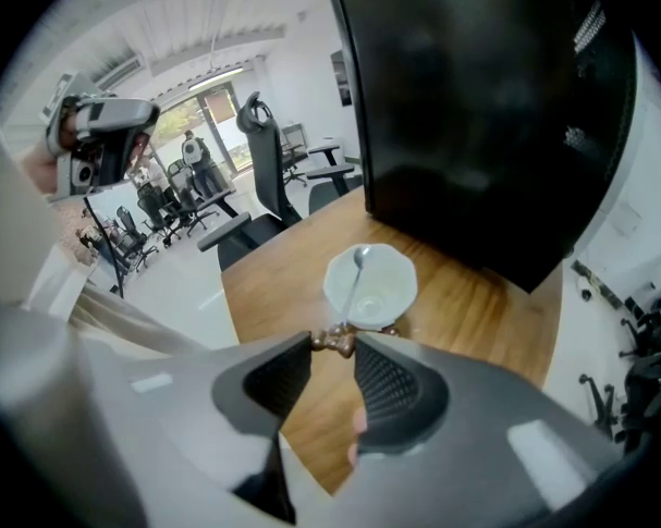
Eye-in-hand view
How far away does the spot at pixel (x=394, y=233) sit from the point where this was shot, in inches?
13.2 in.

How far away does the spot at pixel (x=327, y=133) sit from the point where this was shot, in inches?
95.5 in.

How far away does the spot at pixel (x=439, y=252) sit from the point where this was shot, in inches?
11.0 in.

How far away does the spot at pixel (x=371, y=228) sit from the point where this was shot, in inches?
14.2 in.

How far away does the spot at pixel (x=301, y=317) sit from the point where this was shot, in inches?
10.4 in.

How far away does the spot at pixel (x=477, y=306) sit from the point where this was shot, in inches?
7.9 in.

